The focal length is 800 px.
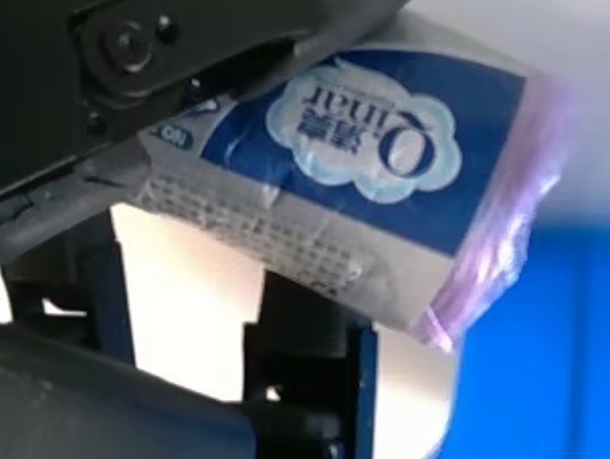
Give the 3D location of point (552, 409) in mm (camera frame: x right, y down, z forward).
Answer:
(52, 38, 179)

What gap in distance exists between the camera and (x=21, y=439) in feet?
0.22

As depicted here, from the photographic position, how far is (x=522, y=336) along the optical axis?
195 millimetres

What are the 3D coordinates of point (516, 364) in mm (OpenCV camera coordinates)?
(48, 31, 191)

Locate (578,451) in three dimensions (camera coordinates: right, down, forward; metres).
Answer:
(0.055, 0.045, 0.169)

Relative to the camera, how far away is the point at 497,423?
18.3 cm

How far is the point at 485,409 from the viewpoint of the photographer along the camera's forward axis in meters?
0.19

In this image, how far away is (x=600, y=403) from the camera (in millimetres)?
175

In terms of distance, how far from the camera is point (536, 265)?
206 mm

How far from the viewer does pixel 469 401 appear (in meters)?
0.19

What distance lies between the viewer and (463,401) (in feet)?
0.63

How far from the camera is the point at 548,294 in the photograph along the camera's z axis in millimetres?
199
